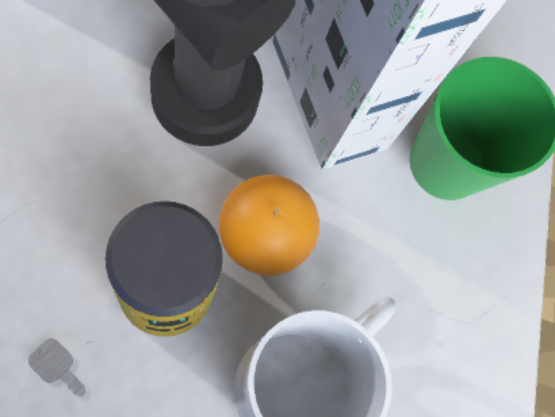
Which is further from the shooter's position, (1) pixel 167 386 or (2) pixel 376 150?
(2) pixel 376 150

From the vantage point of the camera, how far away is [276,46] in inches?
24.54

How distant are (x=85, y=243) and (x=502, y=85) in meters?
0.31

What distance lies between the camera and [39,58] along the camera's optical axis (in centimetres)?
60.7

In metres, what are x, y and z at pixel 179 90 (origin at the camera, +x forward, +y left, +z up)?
(0.568, 0.068, 0.082)

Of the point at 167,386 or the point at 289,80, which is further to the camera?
the point at 289,80

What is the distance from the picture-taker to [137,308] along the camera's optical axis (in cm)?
45.3

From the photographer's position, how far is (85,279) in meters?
0.57

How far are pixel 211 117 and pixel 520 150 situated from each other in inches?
8.38

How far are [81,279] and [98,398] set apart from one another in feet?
0.27

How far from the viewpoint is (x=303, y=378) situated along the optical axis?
1.868ft

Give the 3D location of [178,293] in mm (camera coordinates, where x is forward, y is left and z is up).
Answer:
(455, 55, -47)

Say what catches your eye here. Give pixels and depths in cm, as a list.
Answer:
- can (164, 267): 45.8 cm
- key (56, 366): 55.2 cm
- cup (485, 129): 60.9 cm

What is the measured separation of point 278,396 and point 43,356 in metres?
0.16

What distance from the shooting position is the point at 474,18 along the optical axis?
41.1 cm

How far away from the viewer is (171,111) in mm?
572

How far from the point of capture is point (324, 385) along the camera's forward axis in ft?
1.87
